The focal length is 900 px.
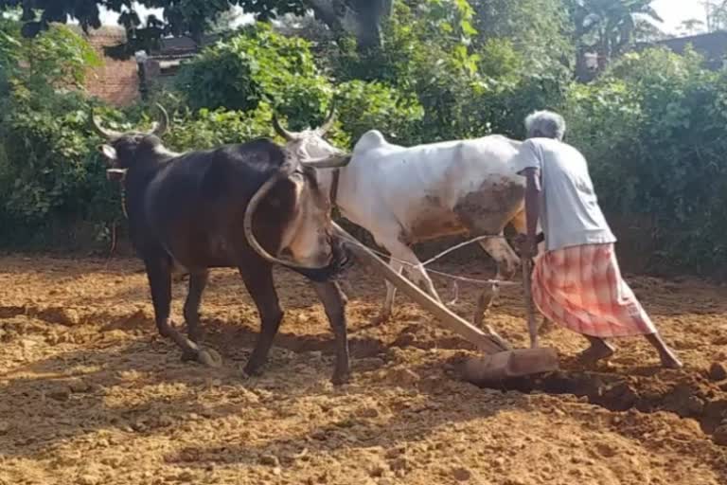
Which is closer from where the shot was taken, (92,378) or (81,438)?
(81,438)

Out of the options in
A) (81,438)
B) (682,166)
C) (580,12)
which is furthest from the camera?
(580,12)

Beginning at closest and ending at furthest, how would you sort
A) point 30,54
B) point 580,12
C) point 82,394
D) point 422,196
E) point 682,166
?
point 82,394, point 422,196, point 682,166, point 30,54, point 580,12

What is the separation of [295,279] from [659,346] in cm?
457

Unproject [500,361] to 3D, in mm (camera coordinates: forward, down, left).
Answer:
(5234, 690, -795)

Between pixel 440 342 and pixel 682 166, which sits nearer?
pixel 440 342

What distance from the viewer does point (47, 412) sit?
531cm

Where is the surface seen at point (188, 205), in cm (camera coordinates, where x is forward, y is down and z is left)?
(599, -25, 116)

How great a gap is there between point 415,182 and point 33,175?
22.9 ft

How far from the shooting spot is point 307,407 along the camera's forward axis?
5.21 metres

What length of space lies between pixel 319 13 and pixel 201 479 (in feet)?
42.3

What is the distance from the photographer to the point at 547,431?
4.60 m

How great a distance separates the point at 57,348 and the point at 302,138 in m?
2.56

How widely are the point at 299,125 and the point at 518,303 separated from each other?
4368 millimetres

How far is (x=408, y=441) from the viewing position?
14.9ft

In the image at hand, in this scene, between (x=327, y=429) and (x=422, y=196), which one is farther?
(x=422, y=196)

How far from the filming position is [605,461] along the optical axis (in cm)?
423

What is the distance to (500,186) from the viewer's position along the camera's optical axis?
6691 millimetres

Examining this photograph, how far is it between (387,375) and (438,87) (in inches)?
249

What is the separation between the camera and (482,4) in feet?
59.7

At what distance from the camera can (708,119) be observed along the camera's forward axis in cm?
920

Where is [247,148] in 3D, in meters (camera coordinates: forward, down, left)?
(5.85, -0.61, 0.75)

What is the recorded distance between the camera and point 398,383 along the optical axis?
5598 mm
